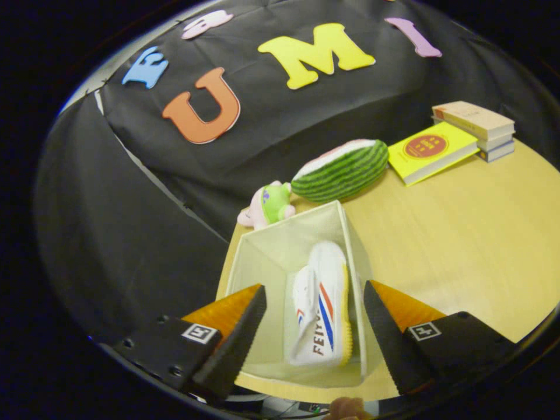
- Depth to the pale fabric storage box located at column 286, row 244, please.
- ~339 mm
- Depth to the light wooden desk located at column 460, row 233, please.
- ~236 mm
- Depth to point column 213, row 324, please.
- ~87 mm
- Depth to point column 159, row 169, please.
- ~745 mm
- Depth to point column 340, row 198, please.
- ~494 mm
- Depth to point column 449, row 264, please.
- ~216 mm
- what depth is point column 240, row 163 at
- ~721 mm
- how far is the pale fabric storage box located at column 286, row 244 from the light wooden desk located at column 460, row 233 in real life
- ~354 mm
